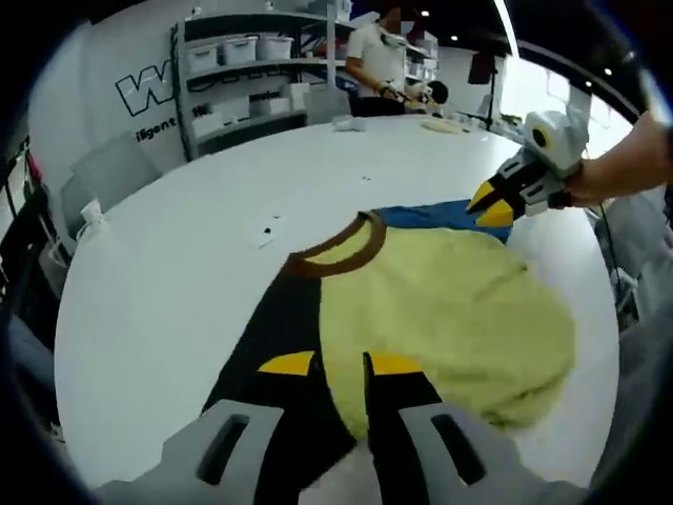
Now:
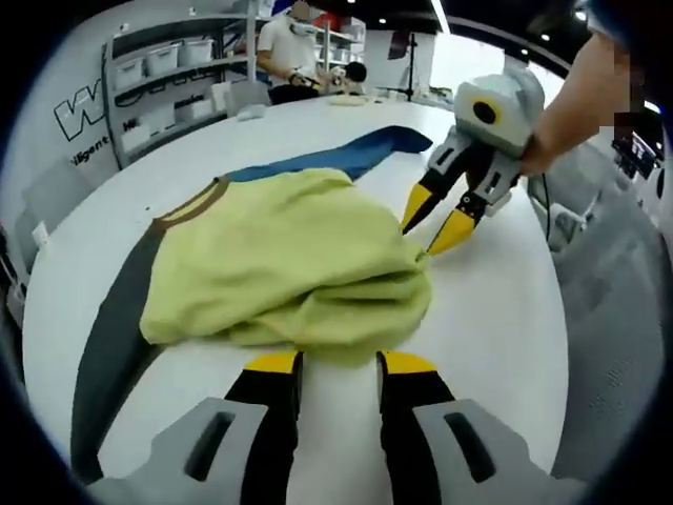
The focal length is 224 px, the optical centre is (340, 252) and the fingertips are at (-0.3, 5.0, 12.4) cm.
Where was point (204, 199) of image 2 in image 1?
[361, 244]
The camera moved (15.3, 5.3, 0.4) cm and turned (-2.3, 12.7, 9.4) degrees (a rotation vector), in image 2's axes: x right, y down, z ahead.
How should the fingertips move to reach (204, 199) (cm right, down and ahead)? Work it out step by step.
Same point in image 1: (361, 244)
Lens distortion: too large to triangulate
Depth: about 26.7 cm
Right of the camera: about -19.2 cm
Down from the camera: about -7.5 cm
From the fingertips = (right, down, depth) - fingertips = (-19.2, -7.5, 26.7) - (-0.3, 5.0, 12.4) = (-18.9, -12.5, 14.3) cm
Would closing now pinch that exact spot? no
